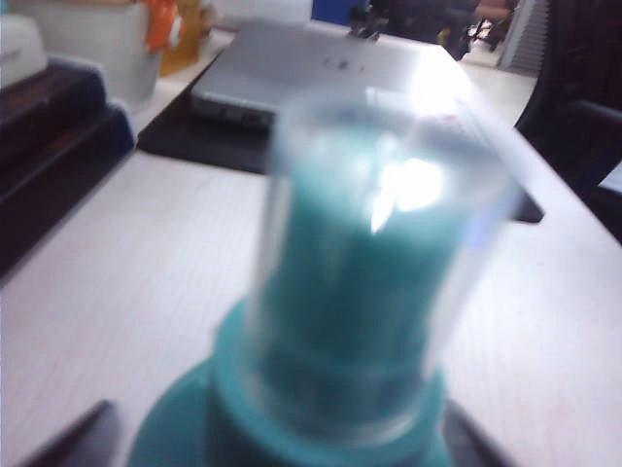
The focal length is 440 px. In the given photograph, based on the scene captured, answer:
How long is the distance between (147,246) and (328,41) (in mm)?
389

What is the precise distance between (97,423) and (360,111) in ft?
0.930

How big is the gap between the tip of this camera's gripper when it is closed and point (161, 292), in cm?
10.0

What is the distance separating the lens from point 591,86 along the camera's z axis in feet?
3.140

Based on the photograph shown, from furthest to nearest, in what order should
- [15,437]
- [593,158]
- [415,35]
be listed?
[415,35] > [593,158] > [15,437]

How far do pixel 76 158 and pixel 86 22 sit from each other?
0.331 feet

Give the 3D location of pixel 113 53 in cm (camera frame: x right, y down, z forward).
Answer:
(-13.0, -11.4, 27.9)

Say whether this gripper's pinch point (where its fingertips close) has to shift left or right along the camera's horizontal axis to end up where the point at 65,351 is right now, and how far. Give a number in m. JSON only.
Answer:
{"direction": "left", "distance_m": 0.075}

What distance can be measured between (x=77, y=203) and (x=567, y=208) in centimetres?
31.0

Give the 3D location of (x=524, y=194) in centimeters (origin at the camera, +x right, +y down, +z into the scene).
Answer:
(14.5, -2.9, 31.4)

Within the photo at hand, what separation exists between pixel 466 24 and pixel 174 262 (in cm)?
266.3

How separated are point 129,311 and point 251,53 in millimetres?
307

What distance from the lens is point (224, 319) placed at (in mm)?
170

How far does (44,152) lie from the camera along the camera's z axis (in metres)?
0.199

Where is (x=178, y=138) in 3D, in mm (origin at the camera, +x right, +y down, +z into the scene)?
(-91, -62, 285)

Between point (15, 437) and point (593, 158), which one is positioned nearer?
point (15, 437)

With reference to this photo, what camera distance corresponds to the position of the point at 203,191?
246mm

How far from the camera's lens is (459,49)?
2518 mm

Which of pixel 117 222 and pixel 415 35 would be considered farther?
pixel 415 35

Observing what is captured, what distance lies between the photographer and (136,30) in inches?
11.00

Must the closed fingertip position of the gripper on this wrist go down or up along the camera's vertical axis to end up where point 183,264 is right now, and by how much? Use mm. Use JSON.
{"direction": "up", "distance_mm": 25}

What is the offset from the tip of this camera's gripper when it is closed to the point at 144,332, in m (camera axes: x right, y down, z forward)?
(-0.054, -0.003, 0.066)

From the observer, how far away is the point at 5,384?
0.134 metres

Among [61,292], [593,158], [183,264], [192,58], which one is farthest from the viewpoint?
[593,158]

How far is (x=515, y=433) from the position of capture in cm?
15.6

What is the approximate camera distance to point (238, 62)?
37.5 cm

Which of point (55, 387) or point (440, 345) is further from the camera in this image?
point (440, 345)
